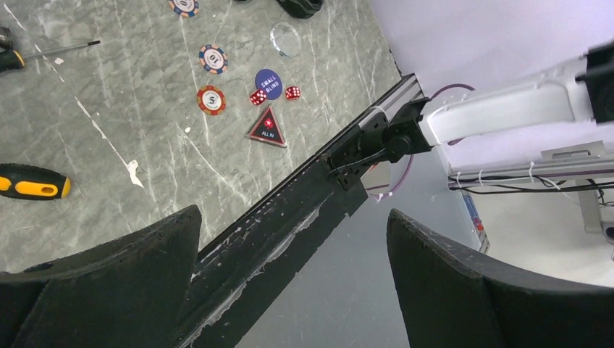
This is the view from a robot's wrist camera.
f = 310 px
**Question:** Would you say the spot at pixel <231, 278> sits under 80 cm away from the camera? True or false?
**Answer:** true

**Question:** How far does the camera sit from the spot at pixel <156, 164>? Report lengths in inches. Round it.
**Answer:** ~14 in

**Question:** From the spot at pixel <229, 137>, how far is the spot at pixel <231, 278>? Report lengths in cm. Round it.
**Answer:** ~19 cm

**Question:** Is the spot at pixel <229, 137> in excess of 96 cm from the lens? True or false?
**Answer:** false

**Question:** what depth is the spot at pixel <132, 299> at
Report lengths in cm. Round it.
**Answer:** ~9 cm

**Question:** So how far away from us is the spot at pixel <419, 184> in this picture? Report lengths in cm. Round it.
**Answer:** ~73 cm

